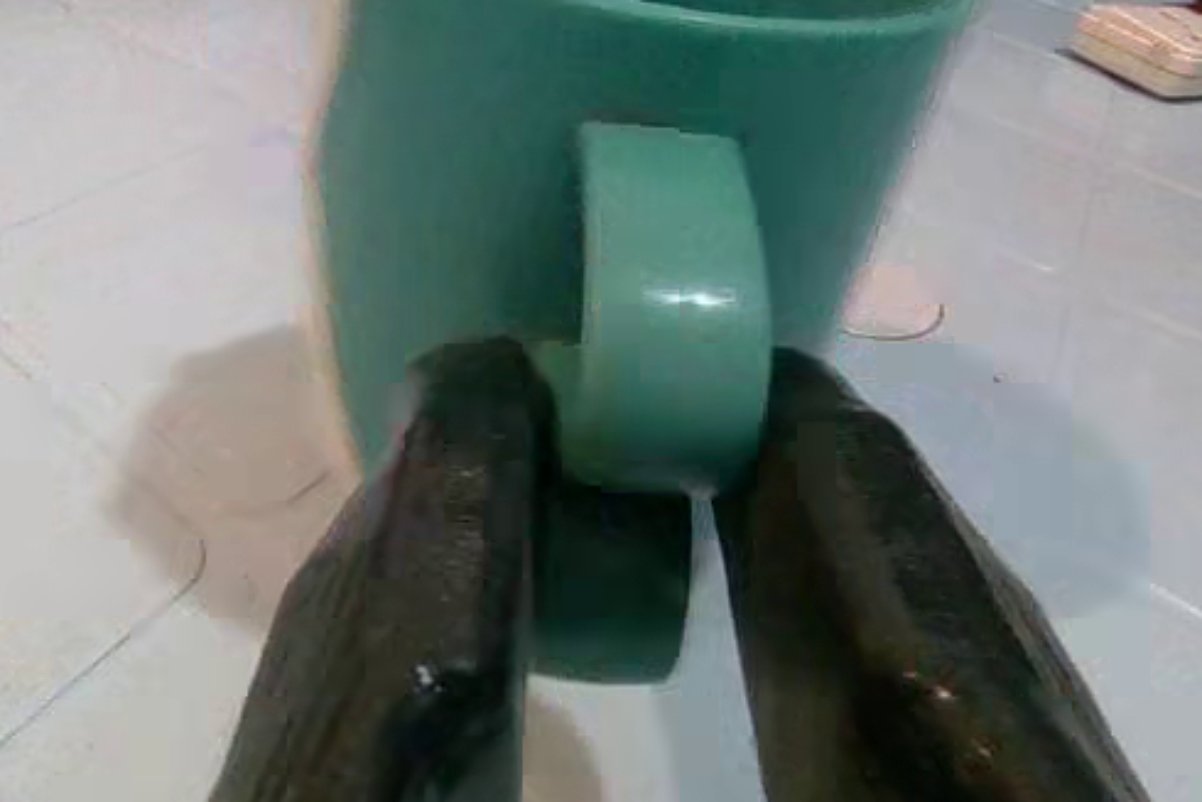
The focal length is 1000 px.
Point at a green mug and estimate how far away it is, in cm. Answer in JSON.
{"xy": [629, 99], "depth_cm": 8.9}
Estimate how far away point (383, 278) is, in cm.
12.2
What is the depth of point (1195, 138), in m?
0.393
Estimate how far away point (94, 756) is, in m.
0.130
